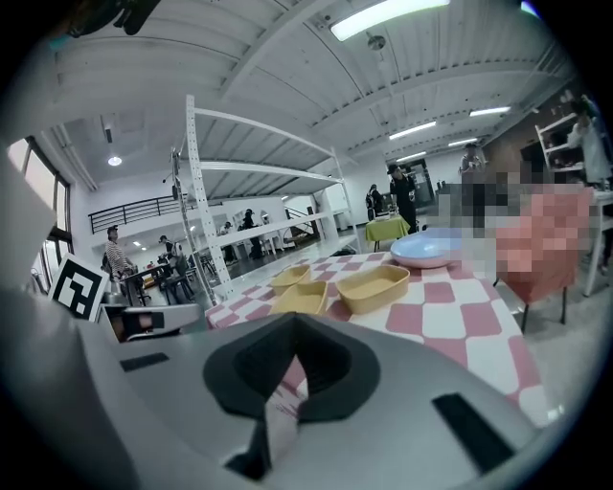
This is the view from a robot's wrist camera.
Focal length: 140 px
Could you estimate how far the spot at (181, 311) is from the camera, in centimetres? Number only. 13.9
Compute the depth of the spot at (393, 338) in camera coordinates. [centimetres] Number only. 6.1
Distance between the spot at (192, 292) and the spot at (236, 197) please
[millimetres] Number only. 2240
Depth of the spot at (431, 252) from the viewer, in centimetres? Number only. 38.8
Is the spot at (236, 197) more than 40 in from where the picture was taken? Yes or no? yes
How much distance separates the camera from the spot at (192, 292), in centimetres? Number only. 235.4
